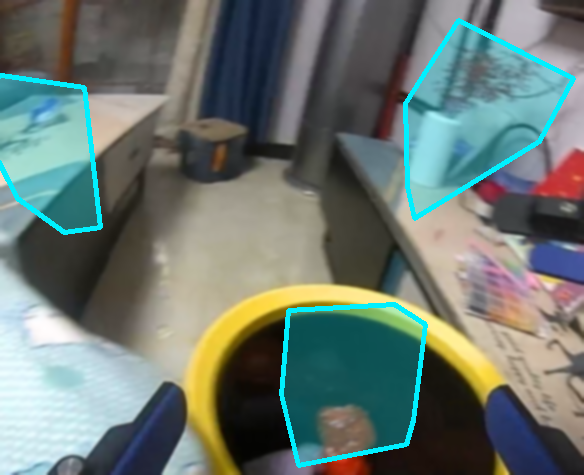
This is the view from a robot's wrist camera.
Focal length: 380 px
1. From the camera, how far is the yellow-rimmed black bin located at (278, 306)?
32.2 centimeters.
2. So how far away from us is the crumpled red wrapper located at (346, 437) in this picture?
36.5 centimeters.
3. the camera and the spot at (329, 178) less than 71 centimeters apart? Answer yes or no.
No.
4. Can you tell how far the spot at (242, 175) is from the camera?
188.1 centimeters.
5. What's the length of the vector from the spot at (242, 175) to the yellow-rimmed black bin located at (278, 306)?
162.1 centimeters.
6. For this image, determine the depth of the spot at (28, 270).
54.0 centimeters.
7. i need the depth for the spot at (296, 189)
182.7 centimeters.
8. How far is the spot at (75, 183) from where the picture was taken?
72.2 centimeters.
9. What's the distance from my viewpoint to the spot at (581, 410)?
34.5 centimeters.
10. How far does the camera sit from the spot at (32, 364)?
15.9 centimeters.
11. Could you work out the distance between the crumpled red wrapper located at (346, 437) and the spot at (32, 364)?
32.5 centimeters.
